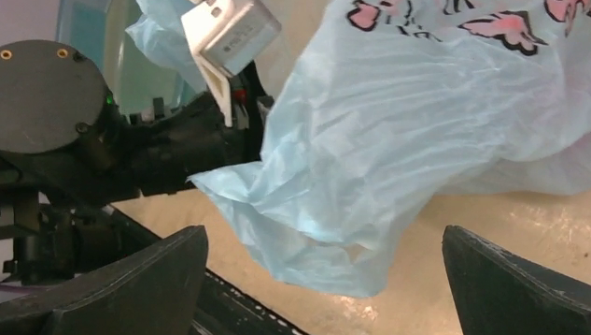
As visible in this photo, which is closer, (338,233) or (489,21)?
(338,233)

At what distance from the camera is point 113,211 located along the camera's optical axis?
60.6cm

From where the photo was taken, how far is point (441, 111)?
0.21 m

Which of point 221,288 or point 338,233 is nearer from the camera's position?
point 338,233

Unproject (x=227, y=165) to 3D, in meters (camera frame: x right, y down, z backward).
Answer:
(-0.044, -0.001, -0.268)

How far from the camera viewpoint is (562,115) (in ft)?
0.73

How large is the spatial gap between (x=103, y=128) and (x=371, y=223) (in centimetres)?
14.1

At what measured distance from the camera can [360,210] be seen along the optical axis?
20.4cm

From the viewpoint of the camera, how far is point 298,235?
0.25 meters

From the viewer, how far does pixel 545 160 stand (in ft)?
0.89

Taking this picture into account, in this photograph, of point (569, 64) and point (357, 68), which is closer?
point (357, 68)

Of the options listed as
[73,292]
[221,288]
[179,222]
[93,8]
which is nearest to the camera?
[73,292]

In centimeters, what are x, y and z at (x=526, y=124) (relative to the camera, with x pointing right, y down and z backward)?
(12.7, -2.3, -21.3)

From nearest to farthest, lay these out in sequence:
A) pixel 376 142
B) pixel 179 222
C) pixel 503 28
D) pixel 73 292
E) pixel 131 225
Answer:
pixel 73 292 → pixel 376 142 → pixel 503 28 → pixel 179 222 → pixel 131 225

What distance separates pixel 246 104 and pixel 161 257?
0.17 meters

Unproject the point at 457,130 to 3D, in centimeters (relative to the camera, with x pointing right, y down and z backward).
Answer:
(8.5, -1.9, -20.5)

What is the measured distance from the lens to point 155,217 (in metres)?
0.56

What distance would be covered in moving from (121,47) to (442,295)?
1.898 feet

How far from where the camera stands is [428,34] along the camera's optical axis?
0.22 metres

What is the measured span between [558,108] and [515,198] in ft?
0.48

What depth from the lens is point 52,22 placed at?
0.70m

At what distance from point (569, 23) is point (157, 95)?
51.2 centimetres

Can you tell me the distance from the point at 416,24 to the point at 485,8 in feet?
0.19
